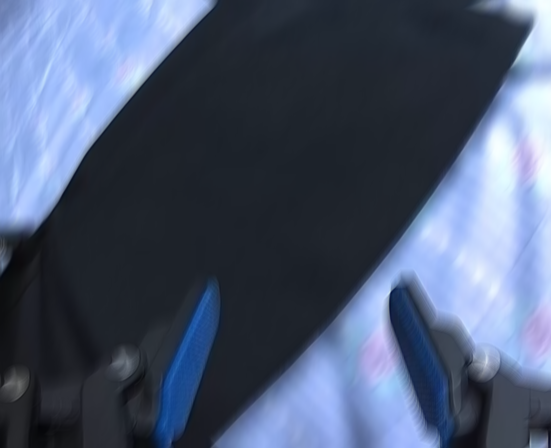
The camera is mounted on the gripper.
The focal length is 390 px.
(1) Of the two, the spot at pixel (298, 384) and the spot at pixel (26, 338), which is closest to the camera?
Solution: The spot at pixel (298, 384) sits closer.
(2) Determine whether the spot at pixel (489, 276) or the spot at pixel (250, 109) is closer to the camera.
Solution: Going with the spot at pixel (489, 276).
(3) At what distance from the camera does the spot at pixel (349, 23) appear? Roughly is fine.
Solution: 20 cm or so.
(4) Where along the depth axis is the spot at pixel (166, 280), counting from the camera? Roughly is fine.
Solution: Approximately 20 cm.
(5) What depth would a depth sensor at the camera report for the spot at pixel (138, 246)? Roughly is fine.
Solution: Roughly 21 cm from the viewpoint.
